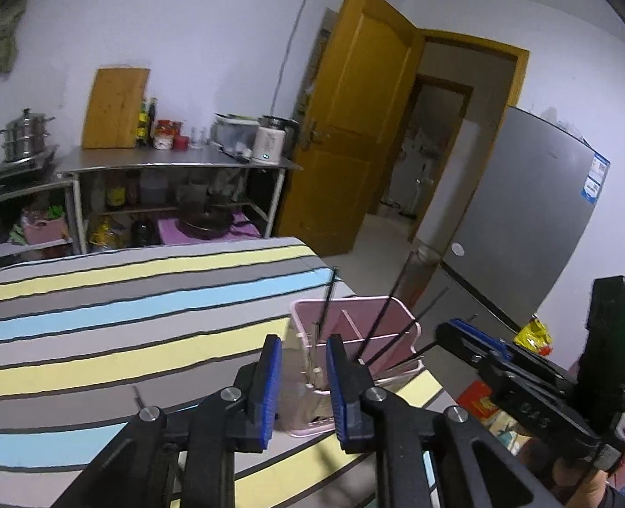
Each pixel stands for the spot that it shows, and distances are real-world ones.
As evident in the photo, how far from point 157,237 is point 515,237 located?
1.676 m

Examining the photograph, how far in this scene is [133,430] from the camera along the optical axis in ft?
0.168

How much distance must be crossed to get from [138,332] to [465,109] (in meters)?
3.212

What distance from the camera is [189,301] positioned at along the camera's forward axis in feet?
1.346

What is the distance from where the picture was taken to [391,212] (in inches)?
143.38

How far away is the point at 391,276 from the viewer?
221.6cm

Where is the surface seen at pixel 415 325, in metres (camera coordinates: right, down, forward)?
(0.125, 0.085, 0.300)

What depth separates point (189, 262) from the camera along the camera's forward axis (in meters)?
0.501

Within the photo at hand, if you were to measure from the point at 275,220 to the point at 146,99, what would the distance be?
3.574ft

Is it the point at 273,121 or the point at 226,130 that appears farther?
the point at 226,130

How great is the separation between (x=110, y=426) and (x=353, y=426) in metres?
0.311

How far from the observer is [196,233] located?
4.114 feet

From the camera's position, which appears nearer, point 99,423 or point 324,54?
point 99,423

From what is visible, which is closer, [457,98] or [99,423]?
[99,423]

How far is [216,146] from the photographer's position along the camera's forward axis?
53.96 inches

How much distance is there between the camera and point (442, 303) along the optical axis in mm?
1119

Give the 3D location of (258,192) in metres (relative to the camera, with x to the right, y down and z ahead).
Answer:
(-0.335, -0.389, 1.634)
